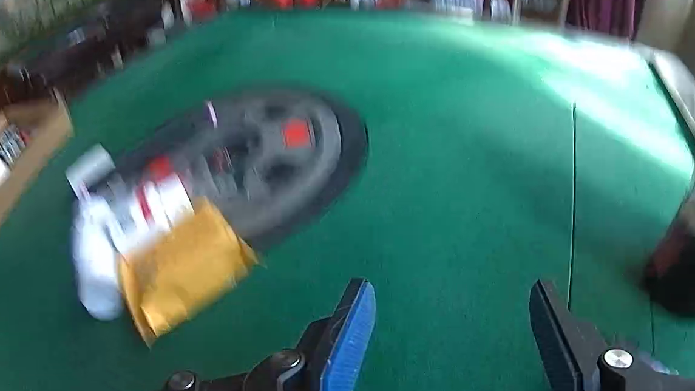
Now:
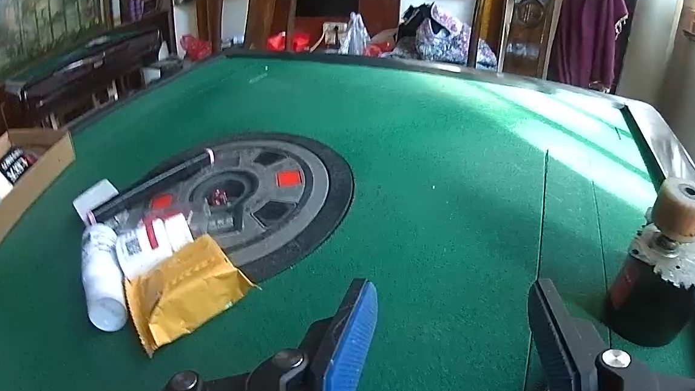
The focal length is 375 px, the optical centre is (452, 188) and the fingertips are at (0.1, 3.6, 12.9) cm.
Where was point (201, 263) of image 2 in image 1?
[201, 238]
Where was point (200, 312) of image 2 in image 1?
[200, 292]
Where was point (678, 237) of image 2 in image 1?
out of view
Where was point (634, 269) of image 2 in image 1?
[680, 236]
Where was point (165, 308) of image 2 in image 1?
[162, 290]
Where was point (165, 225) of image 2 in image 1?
[161, 196]
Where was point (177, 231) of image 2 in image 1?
[174, 202]
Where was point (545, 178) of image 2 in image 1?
[574, 133]
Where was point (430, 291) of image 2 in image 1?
[453, 259]
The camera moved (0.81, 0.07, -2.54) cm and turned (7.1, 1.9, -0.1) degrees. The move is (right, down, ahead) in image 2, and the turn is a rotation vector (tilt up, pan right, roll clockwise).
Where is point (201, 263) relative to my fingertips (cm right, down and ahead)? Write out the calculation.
Same point in image 1: (201, 238)
Lens distortion: too large to triangulate
Depth: about 17.7 cm
Right of the camera: about -14.4 cm
Down from the camera: about 4.3 cm
From the fingertips = (right, down, depth) - fingertips = (-14.4, 4.3, 17.7) - (0.1, 3.6, 12.9) = (-14.5, 0.7, 4.8) cm
Is that point where the fingertips would close? no
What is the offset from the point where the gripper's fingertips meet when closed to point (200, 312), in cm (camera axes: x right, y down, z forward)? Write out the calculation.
Same point in image 1: (200, 292)
Lens distortion: too large to triangulate
Depth: about 16.8 cm
Right of the camera: about -14.2 cm
Down from the camera: about 7.0 cm
From the fingertips = (right, down, depth) - fingertips = (-14.2, 7.0, 16.8) - (0.1, 3.6, 12.9) = (-14.3, 3.4, 3.9) cm
Is that point where the fingertips would close? no
